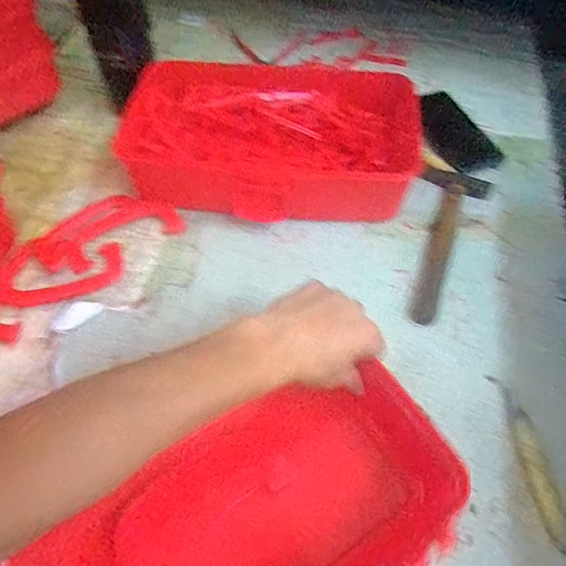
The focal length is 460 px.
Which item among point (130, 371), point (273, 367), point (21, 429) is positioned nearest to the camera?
point (21, 429)

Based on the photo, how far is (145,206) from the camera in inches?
22.14

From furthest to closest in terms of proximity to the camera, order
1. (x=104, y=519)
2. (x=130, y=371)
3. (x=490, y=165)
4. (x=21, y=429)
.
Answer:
(x=490, y=165) → (x=104, y=519) → (x=130, y=371) → (x=21, y=429)

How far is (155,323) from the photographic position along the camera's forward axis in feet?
1.644

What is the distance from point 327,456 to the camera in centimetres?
40.4

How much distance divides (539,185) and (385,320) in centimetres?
29.6

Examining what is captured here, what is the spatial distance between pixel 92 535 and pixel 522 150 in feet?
2.278

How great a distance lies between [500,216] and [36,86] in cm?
65.1

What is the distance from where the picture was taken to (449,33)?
0.796 m

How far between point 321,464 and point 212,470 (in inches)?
3.85

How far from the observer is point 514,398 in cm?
44.2

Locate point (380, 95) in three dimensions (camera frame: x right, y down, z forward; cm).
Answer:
(12.7, -24.4, 59.4)

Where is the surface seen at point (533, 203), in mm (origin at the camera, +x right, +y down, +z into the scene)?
(313, -100, 571)

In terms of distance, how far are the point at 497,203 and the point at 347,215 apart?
0.614ft

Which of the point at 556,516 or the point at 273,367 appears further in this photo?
the point at 556,516

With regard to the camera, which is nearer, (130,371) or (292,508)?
(130,371)

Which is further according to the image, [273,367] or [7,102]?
[7,102]

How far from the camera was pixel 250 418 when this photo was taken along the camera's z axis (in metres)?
0.426

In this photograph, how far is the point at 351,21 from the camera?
820mm

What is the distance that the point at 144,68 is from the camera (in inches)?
23.51

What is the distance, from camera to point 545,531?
14.82 inches

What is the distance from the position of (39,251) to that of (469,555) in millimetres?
527

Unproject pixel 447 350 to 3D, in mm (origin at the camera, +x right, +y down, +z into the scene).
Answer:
(171, 70, 474)
